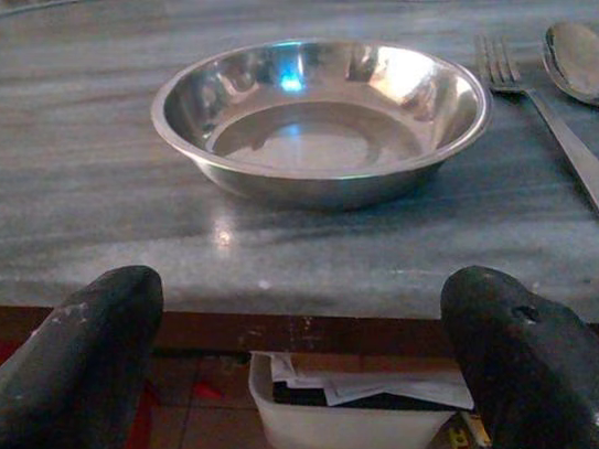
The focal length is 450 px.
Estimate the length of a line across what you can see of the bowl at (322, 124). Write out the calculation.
True span: about 13.3 cm
Endpoints: (153, 124), (487, 124)
Apparent span = 487 - 153 = 334 px
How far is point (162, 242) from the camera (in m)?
0.177
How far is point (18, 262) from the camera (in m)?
0.173
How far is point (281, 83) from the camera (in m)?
0.243
